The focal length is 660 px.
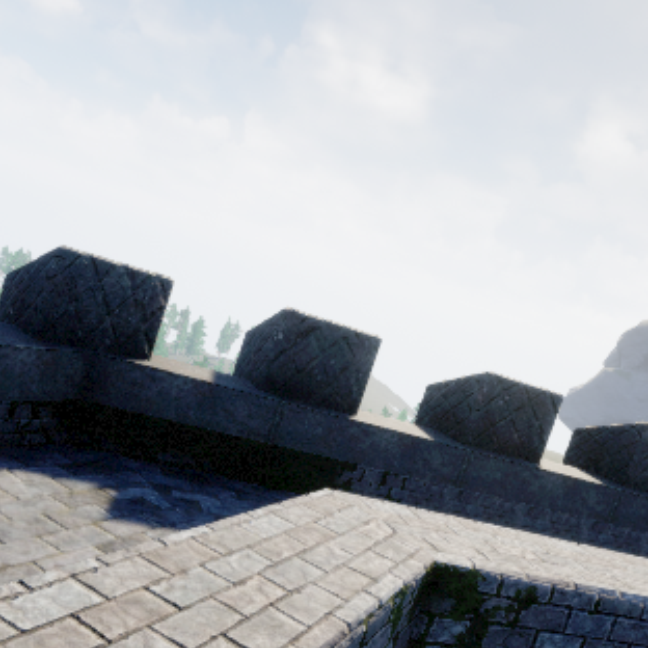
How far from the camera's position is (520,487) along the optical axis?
904 centimetres

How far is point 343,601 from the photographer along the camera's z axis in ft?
9.72

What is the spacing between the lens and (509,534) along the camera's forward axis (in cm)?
510

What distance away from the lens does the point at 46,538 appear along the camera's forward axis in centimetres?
482

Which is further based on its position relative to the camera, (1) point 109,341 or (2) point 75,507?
(1) point 109,341

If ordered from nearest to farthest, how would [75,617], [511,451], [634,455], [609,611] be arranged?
[75,617] < [609,611] < [511,451] < [634,455]

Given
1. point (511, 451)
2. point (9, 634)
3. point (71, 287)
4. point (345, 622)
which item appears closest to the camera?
point (9, 634)

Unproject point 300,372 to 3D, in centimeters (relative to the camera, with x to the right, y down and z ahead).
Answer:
(-30, 64, 810)

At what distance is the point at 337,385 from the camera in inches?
326

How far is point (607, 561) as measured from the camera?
17.2ft

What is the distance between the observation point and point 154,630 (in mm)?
2246

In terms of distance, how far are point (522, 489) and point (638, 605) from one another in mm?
4534

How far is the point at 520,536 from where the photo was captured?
5144 mm

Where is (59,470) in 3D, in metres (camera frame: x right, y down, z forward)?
(-2.53, 1.42, 6.22)

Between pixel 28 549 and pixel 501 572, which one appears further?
pixel 28 549

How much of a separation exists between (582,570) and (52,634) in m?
3.96

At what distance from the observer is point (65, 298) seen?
6.74 meters

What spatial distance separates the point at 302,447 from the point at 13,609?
588cm

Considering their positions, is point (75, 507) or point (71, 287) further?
point (71, 287)

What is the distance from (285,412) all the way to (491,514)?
335cm

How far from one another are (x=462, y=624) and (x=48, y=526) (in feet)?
10.3

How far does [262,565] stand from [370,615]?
1.80 feet

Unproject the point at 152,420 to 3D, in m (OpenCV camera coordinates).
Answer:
(-1.90, 1.11, 7.29)
